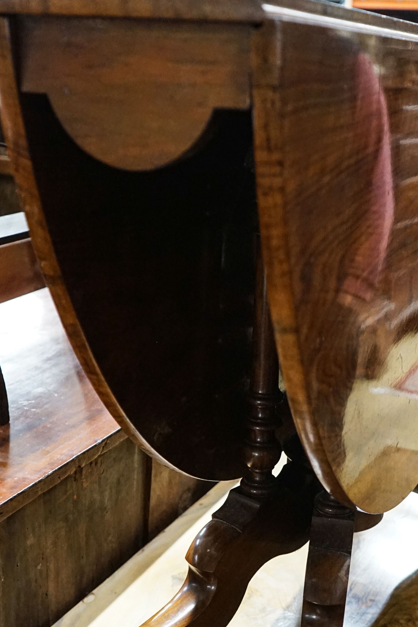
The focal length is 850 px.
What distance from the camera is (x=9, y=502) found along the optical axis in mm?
1229

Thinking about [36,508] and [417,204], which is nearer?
[417,204]

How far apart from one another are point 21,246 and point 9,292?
0.47ft

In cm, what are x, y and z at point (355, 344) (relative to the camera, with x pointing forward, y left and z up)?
(77, -13, -3)

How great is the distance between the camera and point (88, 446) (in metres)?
1.42

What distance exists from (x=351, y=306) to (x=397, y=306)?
5.4 inches

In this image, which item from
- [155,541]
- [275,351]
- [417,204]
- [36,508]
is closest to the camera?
[417,204]

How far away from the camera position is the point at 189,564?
1.04m

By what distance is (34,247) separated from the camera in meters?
0.79

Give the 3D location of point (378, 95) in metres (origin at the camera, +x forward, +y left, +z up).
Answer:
(0.73, -0.14, 0.18)

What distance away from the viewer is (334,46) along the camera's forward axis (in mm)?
648

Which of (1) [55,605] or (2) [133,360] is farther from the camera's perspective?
(1) [55,605]

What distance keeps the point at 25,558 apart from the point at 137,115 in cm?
85

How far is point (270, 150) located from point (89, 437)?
96 cm

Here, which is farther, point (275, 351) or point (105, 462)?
point (105, 462)

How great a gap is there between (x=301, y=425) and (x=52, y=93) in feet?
1.11

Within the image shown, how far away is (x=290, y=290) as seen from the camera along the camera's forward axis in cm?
64

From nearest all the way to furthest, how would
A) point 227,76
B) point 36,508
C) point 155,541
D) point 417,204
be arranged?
point 227,76 → point 417,204 → point 36,508 → point 155,541

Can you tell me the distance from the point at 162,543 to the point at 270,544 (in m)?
0.49

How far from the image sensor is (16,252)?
2.66m

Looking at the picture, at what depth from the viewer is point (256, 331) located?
1.06 m

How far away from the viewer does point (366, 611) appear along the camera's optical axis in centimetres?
131

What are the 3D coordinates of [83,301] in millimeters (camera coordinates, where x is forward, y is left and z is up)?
(865, 124, 11)
